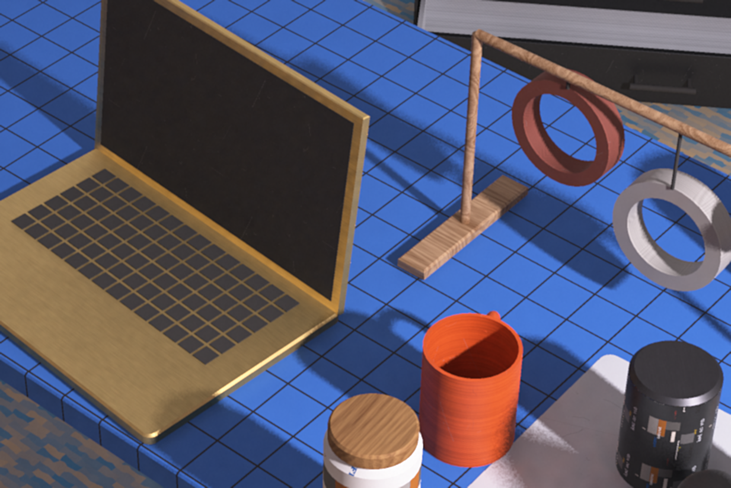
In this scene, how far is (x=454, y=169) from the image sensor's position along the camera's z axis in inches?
77.66

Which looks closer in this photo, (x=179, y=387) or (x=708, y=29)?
(x=179, y=387)

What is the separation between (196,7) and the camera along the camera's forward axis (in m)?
2.174

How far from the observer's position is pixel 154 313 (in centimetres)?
178.9

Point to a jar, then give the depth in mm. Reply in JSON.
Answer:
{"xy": [372, 444], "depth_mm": 1510}

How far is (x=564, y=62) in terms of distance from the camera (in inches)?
136.58

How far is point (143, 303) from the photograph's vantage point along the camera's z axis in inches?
70.85

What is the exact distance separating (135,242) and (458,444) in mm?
383

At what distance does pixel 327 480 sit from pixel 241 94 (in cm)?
39.6

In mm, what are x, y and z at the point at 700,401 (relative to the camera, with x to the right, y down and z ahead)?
(257, 121, 1586)

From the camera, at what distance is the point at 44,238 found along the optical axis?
1862 millimetres

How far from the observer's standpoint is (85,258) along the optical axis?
1.843 m

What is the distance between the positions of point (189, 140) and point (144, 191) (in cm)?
9.0

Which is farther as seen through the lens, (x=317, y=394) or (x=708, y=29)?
(x=708, y=29)

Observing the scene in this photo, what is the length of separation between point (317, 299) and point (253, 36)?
42.7 cm

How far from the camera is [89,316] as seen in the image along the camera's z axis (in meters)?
1.786

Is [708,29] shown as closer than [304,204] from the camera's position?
No

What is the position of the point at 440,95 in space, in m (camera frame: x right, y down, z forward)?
(0.075, -0.148, 2.063)
